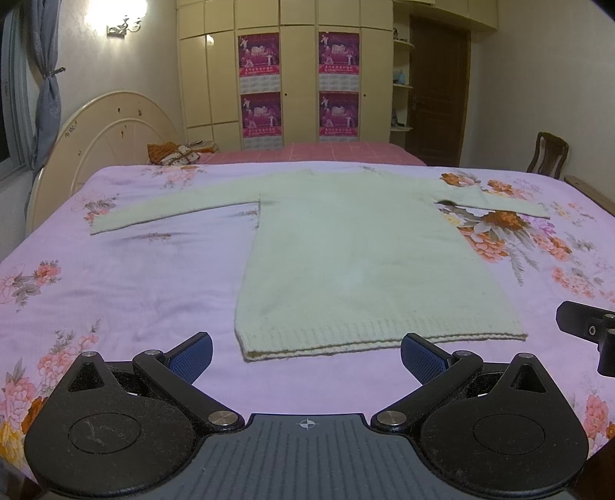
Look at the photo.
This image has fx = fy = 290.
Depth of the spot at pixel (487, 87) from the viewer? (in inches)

Somewhere near 94.8 in.

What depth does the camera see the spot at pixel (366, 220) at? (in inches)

Roughly 19.9 in from the viewpoint.

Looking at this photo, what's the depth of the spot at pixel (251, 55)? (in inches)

It's 82.8 in away.

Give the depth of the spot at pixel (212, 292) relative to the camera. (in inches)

The depth is 13.7 in.

